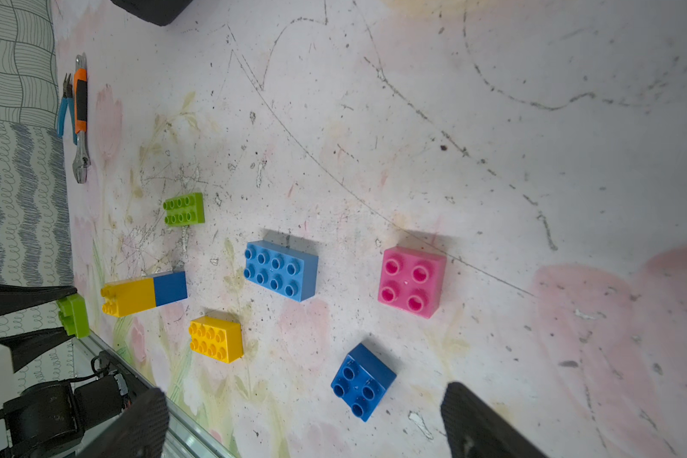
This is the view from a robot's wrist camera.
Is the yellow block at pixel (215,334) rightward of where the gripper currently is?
no
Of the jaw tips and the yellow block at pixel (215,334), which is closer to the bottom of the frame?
the jaw tips
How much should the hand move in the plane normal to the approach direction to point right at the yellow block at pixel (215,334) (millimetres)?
90 millimetres left, then 126 millimetres down
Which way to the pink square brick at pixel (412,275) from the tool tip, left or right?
right
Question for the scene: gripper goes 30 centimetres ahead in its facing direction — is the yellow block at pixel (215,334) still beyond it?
no
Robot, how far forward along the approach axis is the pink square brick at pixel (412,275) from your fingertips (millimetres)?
75 millimetres
